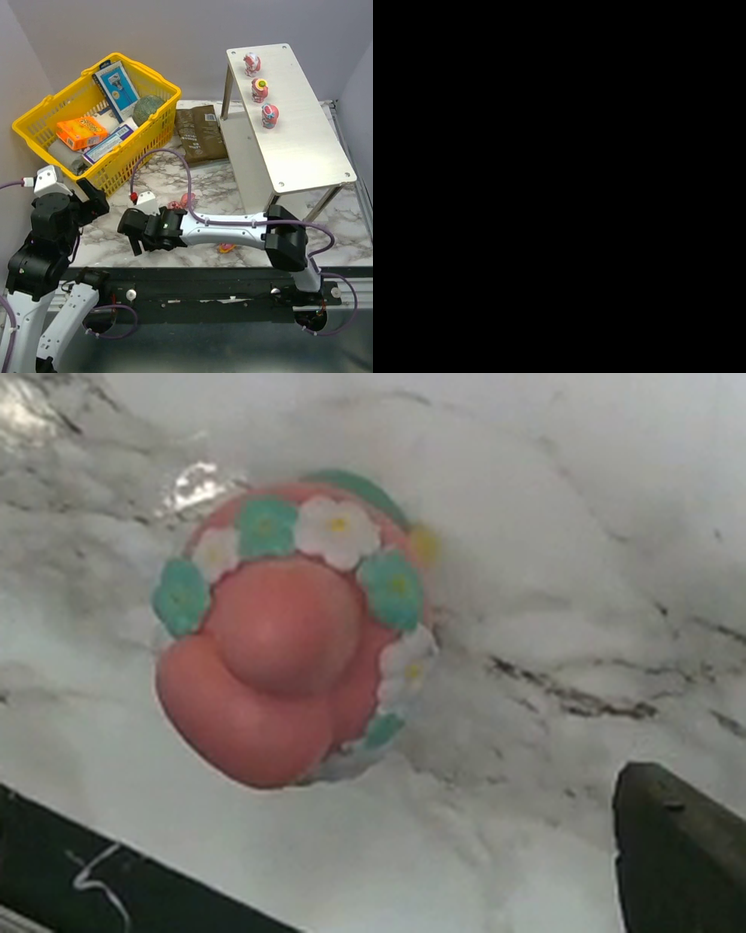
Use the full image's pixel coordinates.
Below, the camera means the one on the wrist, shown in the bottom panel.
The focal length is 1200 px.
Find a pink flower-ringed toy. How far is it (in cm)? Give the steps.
Position in the image: (288, 639)
Edge pixels: (161, 658), (430, 605)
Apparent size = sqrt((430 - 161)^2 + (658 - 605)^2) = 274 px
Real size ≈ 3.7 cm
Distance = focal length * real size / apparent size = 1200 * 3.7 / 274 = 16.2 cm
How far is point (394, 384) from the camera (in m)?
0.203
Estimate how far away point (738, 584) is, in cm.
20.6
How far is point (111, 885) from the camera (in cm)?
23.8
